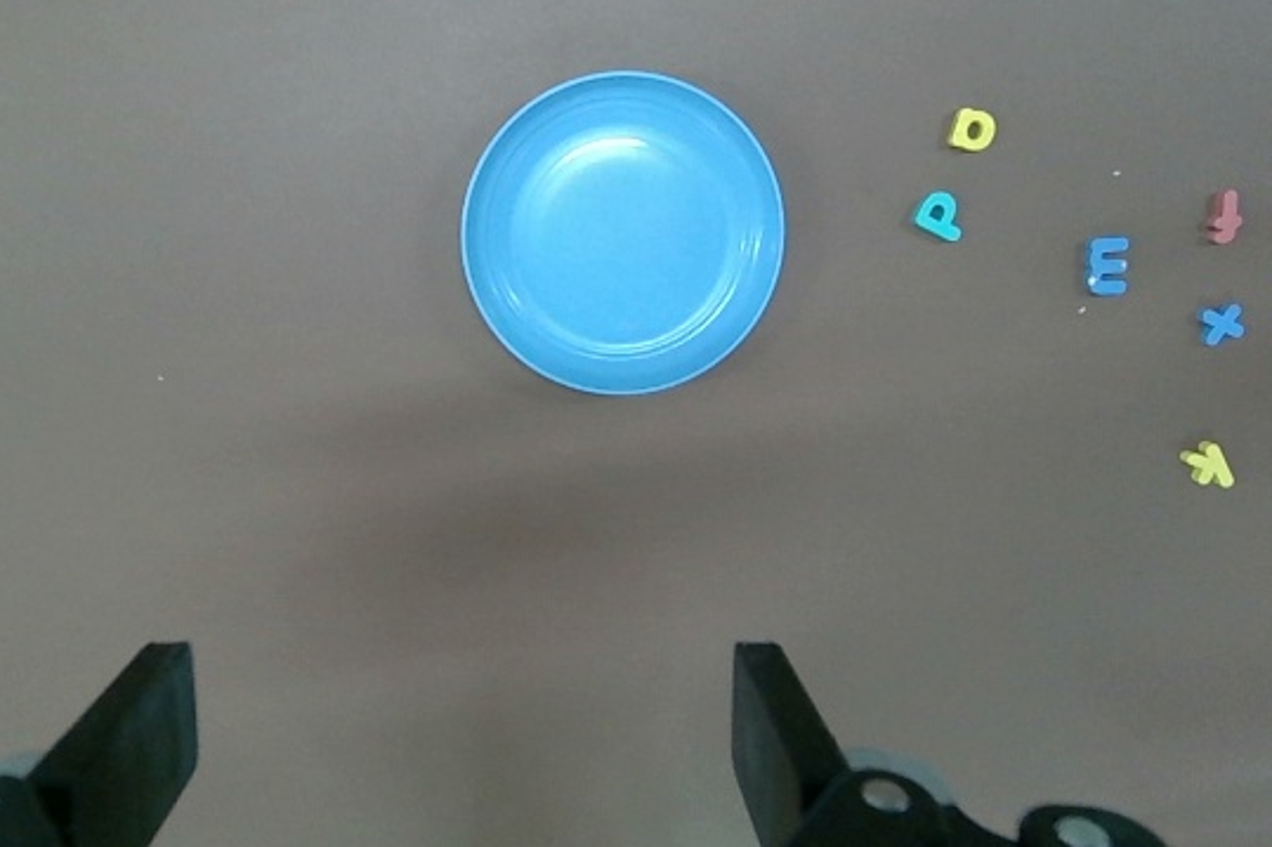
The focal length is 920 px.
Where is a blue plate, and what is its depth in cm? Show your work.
Location: (624, 211)
Endpoints: (463, 232), (784, 232)
Apparent size = 784 − 463 = 321 px
Actual size ≈ 19.7 cm
Depth = focal length × actual size ÷ apparent size = 920 × 19.7 ÷ 321 = 56.5 cm
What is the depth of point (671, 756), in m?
0.64
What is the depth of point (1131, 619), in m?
0.62
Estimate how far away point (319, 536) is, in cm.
61.6
